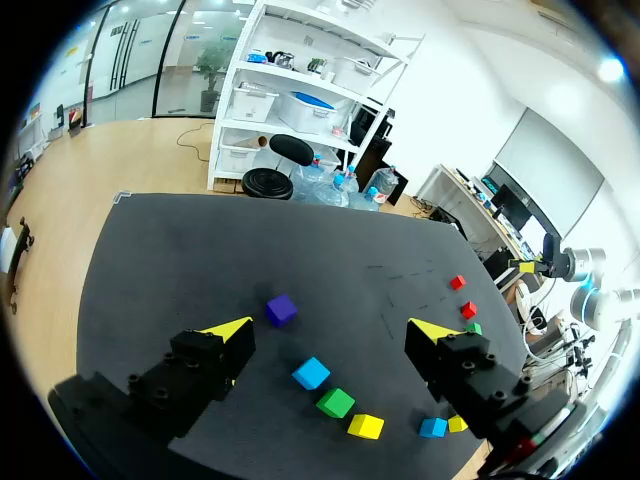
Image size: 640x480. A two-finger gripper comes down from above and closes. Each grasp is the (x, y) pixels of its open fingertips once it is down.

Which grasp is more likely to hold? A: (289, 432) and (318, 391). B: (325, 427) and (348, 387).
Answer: B

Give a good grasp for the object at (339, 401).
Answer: [[316, 390], [346, 415]]

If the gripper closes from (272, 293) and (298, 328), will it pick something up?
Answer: Yes

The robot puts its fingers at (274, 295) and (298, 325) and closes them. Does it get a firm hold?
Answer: Yes

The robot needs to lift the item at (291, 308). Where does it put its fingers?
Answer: [[255, 326], [300, 302]]

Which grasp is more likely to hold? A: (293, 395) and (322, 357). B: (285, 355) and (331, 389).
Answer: A

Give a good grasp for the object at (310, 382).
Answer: [[292, 360], [321, 389]]

